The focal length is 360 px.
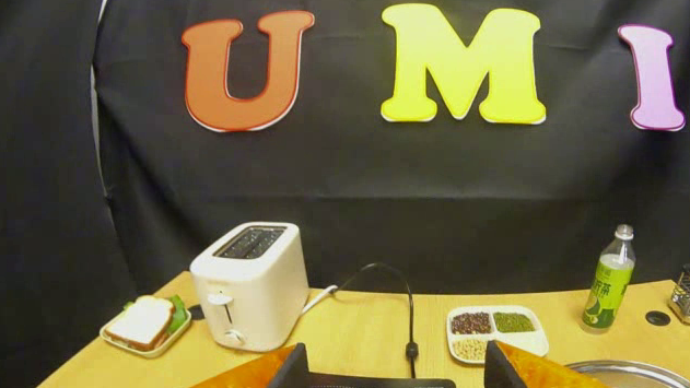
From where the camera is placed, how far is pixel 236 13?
67.0 centimetres

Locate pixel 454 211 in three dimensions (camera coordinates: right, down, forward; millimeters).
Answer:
(219, 40, 677)

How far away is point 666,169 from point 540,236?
0.36m

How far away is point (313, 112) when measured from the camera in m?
0.70

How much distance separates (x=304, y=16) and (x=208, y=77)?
0.26 m

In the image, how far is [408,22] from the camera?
0.62 metres

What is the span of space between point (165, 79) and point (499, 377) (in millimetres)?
867

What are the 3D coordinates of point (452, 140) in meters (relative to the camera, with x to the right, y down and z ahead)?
(0.210, -0.123, 0.664)

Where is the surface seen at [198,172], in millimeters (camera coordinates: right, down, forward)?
(-335, -56, 746)

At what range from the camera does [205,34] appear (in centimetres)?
68.0

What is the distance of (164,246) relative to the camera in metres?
0.78

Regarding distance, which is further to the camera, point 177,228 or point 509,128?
point 177,228

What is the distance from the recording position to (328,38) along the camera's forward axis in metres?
0.66

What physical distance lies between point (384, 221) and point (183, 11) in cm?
74.6

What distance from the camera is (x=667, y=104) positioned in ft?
1.64

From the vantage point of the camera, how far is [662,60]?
48.5 cm

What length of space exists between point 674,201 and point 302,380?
0.85 m

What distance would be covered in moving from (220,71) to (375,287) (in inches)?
24.91

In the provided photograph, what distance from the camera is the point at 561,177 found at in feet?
2.01

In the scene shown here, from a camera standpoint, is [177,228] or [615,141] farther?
[177,228]

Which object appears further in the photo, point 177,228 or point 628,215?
point 177,228
